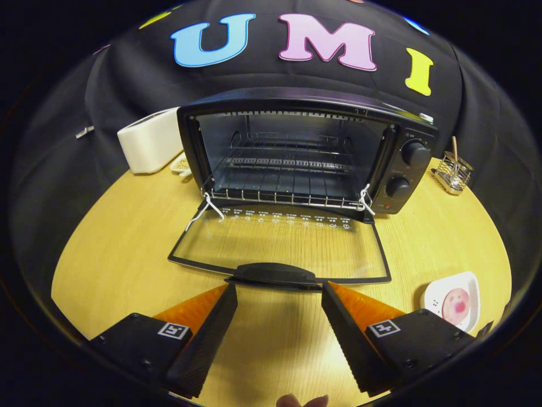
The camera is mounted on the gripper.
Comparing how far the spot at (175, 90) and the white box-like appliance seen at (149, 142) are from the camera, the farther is the spot at (175, 90).
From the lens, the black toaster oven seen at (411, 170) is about 0.196 m away.
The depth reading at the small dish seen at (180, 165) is 0.408 m.
